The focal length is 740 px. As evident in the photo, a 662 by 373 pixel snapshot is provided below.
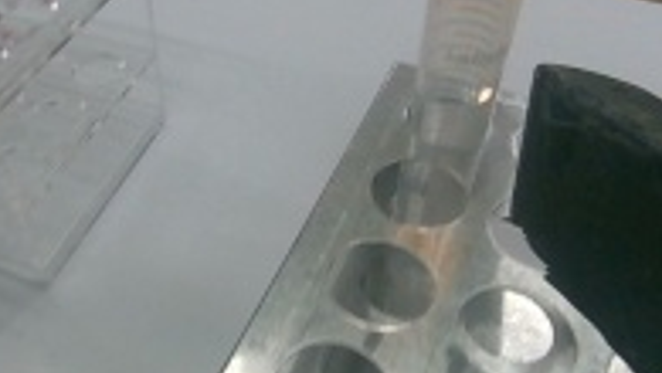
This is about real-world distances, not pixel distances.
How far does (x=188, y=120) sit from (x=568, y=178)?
191mm

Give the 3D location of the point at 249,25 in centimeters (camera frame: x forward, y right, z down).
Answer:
(30.9, -3.5, -6.9)

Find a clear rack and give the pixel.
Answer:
(35, 52)

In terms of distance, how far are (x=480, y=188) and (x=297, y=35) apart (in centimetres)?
17.1

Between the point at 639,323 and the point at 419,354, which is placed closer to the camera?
the point at 639,323

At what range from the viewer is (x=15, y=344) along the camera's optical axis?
0.200m

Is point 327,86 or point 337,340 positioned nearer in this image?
point 337,340

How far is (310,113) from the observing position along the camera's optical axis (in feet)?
0.902

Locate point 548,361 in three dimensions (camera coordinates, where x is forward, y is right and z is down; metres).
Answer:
(0.129, 0.033, 0.027)

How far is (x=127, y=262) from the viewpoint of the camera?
8.79 inches

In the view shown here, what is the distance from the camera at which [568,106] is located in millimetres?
95

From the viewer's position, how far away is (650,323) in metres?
0.088

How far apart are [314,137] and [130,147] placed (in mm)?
65

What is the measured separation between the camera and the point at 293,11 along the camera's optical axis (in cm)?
31.9

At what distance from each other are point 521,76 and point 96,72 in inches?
6.35

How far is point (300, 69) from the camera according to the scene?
0.957 ft

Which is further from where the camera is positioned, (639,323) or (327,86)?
(327,86)

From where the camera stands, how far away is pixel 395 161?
158 millimetres
